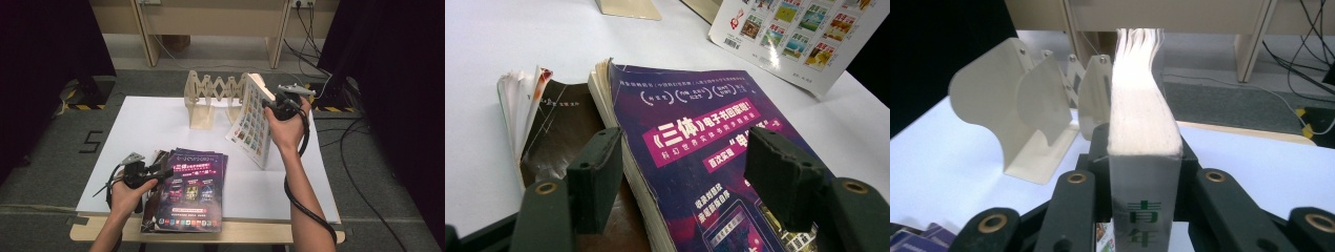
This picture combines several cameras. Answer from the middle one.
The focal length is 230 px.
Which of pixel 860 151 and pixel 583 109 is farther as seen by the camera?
pixel 860 151

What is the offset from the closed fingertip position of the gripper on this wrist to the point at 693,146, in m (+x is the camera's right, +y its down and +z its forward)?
(0.008, 0.007, 0.046)

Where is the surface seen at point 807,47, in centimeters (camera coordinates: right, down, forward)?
(19.6, -10.9, 31.6)

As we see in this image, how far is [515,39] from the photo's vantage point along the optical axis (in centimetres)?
18.8

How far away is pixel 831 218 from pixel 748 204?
9.1 cm

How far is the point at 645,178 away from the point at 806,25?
31.9 cm

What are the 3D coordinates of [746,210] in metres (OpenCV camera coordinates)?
(0.050, 0.054, 0.144)

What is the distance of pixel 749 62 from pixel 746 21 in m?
0.057

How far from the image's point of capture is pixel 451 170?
0.118m

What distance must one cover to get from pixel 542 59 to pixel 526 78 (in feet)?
0.204

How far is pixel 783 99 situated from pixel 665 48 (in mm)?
169

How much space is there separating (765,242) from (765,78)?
0.241 m

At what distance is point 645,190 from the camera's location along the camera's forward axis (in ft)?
0.406

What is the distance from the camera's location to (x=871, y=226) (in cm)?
4.9

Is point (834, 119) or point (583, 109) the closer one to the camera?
point (583, 109)

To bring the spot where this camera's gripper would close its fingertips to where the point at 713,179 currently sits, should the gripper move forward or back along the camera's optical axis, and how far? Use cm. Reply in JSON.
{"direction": "forward", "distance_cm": 3.6}

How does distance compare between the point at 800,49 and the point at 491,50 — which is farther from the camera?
the point at 800,49

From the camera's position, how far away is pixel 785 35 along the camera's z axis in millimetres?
318

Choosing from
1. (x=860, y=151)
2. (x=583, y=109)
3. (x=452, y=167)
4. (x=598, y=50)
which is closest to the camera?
(x=452, y=167)

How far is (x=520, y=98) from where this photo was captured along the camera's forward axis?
0.129 meters

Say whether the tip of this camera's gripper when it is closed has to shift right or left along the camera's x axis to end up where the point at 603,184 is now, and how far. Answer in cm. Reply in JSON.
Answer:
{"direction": "left", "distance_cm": 3.0}

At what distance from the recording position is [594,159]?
0.230 feet

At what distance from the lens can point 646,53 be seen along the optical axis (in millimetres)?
245

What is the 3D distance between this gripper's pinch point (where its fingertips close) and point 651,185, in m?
0.033

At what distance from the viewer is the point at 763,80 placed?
0.310 metres

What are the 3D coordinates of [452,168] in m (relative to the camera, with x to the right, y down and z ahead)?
(-0.113, 0.022, 0.119)

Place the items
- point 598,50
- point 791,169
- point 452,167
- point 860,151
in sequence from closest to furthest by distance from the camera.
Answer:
point 791,169 < point 452,167 < point 598,50 < point 860,151
